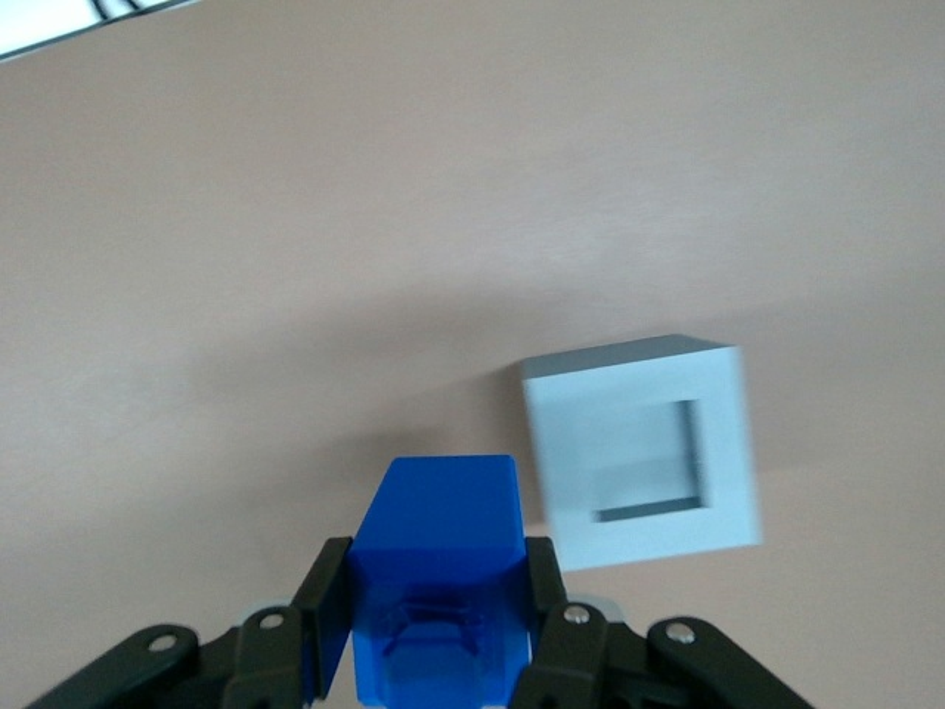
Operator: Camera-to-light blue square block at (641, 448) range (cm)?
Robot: Approx. 26.0 centimetres
